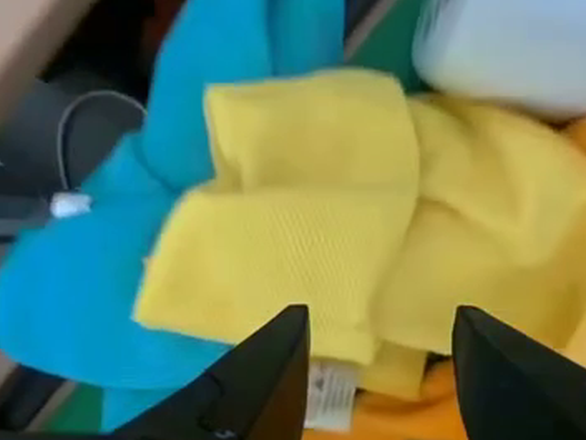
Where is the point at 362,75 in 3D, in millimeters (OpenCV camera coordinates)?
(28, -58, 219)

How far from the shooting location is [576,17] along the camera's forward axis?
155 mm

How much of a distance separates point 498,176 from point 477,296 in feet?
0.150

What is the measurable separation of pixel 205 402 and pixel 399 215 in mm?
133

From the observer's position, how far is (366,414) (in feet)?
0.813

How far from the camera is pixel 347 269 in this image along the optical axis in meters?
0.187

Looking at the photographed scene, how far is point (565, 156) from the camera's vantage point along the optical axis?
19.3 centimetres

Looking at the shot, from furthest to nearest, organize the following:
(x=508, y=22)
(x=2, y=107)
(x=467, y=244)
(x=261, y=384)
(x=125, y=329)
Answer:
1. (x=2, y=107)
2. (x=125, y=329)
3. (x=467, y=244)
4. (x=508, y=22)
5. (x=261, y=384)

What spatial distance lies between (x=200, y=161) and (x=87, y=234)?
57 mm

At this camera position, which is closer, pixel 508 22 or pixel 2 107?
pixel 508 22

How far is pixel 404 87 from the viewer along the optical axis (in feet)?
0.860

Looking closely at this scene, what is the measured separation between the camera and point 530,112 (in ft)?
0.706

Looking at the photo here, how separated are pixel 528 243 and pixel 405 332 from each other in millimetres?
56

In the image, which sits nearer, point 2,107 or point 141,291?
point 141,291

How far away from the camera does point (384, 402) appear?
0.251 m

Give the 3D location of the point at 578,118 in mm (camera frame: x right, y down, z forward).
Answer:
(110, -39, 203)

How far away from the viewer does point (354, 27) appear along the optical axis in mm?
264
